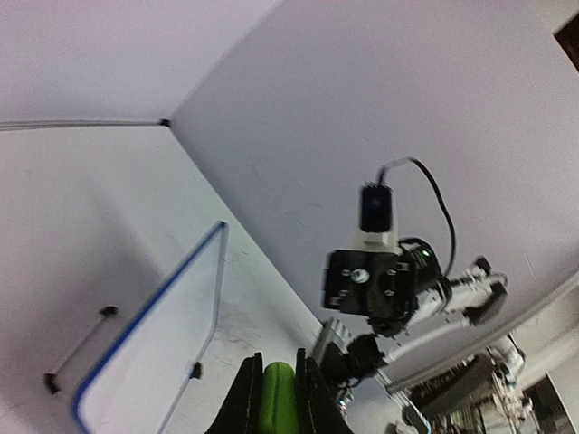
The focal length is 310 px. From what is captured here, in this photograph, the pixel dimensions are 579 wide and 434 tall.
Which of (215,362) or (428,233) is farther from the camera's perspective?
(428,233)

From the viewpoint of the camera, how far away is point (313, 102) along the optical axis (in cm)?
71.4

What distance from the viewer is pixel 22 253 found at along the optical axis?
31.2 cm

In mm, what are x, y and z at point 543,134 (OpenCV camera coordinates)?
(629, -186, 539)

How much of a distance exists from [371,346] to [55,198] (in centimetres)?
64.9

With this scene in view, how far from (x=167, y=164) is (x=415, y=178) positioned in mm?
593

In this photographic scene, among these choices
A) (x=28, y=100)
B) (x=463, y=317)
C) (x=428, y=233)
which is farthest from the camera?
(x=428, y=233)

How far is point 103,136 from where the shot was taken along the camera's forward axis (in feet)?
1.907

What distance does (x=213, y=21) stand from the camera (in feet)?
1.963

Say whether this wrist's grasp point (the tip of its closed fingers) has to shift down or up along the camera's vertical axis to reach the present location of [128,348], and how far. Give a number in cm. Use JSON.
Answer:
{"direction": "down", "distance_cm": 4.9}

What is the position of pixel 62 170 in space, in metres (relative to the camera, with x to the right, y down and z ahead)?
(-0.385, -0.072, 0.445)

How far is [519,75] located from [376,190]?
589 millimetres

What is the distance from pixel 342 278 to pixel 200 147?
2.119 feet

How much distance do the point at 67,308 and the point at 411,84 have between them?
0.782 metres

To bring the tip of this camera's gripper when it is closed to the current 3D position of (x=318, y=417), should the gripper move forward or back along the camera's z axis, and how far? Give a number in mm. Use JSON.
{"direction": "back", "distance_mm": 34}

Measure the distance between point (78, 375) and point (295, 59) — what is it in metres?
0.770

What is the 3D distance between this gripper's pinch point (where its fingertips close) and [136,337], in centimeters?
16.3

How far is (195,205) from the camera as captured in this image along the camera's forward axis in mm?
698

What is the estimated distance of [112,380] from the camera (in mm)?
176

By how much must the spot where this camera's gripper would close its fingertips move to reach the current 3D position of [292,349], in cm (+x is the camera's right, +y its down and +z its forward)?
(2.4, 25.2, 53.9)

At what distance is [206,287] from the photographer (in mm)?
382

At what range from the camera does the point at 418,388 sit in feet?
3.376

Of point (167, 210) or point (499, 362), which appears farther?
point (499, 362)

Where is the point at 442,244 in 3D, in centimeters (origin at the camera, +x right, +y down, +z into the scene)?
(39.2, 8.0, 67.8)

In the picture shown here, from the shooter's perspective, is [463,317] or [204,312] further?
[463,317]

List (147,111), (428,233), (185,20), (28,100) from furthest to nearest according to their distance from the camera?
(147,111) > (428,233) > (185,20) > (28,100)

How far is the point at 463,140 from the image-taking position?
0.616 meters
